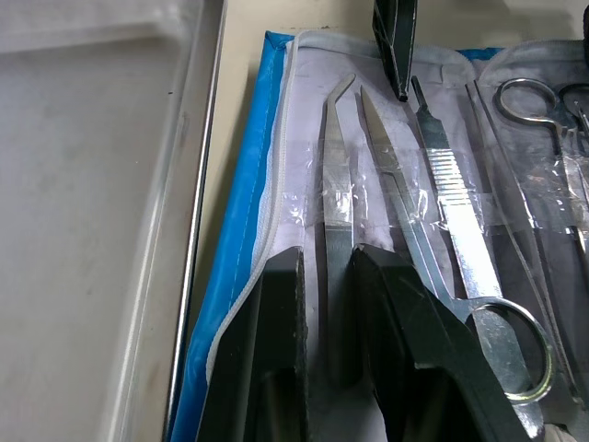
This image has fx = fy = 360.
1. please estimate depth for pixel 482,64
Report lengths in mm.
150 mm
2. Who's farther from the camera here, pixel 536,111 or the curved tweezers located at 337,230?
pixel 536,111
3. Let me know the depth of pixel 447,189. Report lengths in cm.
11.5 cm
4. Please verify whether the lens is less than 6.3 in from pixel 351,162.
yes
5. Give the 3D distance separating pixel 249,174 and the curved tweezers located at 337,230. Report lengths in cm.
3.2 cm
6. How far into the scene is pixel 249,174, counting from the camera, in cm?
11.3 cm
